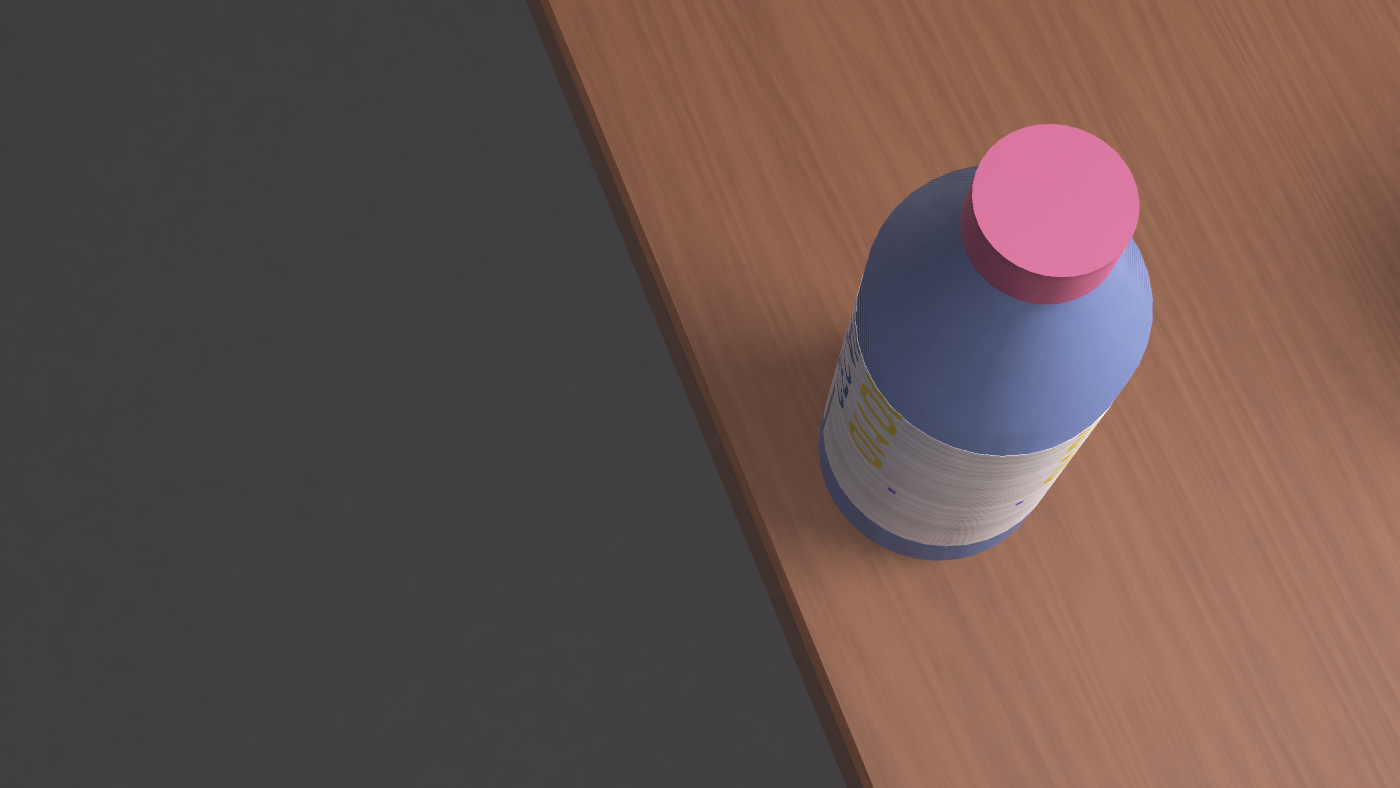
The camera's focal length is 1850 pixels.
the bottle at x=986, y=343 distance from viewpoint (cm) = 35.0
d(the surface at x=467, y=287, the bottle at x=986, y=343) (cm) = 99.8
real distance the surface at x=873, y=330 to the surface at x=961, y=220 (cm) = 3.6
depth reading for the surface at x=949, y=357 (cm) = 35.6
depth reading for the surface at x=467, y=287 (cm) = 132.1
